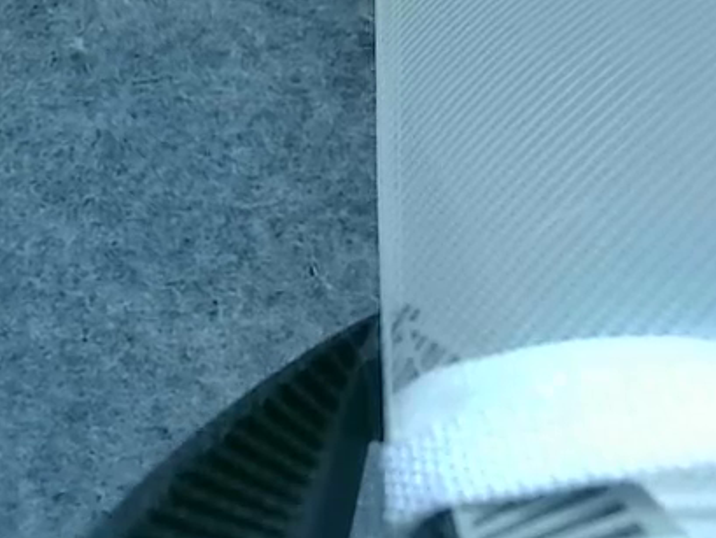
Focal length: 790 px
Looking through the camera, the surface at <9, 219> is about 9.7 inches away.
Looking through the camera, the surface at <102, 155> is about 9.6 inches away.
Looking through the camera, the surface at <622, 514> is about 3.3 inches away.
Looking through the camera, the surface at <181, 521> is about 3.5 inches away.
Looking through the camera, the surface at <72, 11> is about 9.9 inches away.
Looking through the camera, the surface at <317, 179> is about 9.1 inches away.
